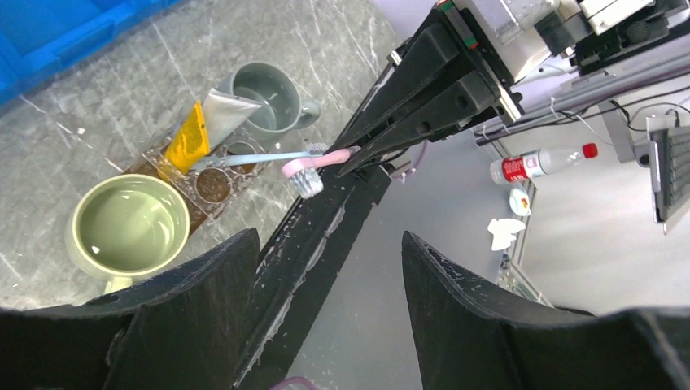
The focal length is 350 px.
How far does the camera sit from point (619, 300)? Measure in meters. 1.555 meters
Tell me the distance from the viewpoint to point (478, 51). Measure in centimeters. 19.0 centimeters
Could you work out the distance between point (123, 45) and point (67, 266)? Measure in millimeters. 273 millimeters
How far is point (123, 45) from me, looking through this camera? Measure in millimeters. 436 millimeters
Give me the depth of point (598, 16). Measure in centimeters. 13.3 centimeters
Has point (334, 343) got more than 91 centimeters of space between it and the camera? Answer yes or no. no
